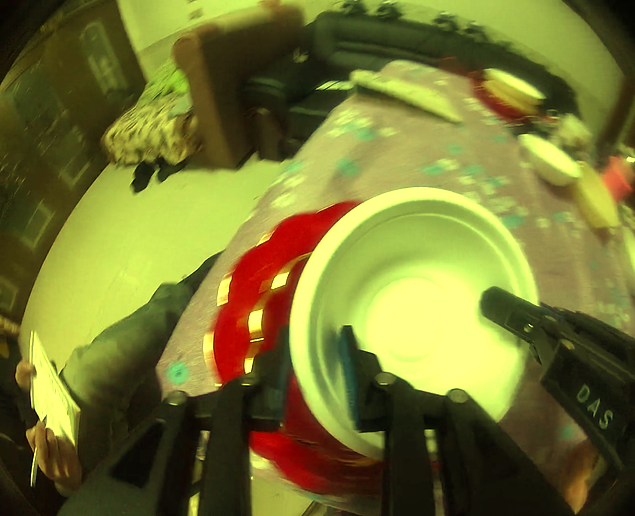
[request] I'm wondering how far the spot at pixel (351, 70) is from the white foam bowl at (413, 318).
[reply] 143.4 centimeters.
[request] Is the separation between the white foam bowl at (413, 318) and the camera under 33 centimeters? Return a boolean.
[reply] True
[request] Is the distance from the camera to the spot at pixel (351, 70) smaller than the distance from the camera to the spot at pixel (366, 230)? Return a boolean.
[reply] False
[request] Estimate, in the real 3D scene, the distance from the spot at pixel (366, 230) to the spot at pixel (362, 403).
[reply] 7.8 centimeters.
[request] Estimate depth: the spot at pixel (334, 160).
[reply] 26.0 centimeters.
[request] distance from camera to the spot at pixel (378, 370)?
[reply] 8.7 centimeters.
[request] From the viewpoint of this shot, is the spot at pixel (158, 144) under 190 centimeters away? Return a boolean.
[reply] True
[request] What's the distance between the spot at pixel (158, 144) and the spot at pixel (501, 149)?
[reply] 175.1 centimeters.
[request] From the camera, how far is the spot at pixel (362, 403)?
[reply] 7.3 centimeters.
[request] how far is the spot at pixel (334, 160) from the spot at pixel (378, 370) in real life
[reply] 23.7 centimeters.
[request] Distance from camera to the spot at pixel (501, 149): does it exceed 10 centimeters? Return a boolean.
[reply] True
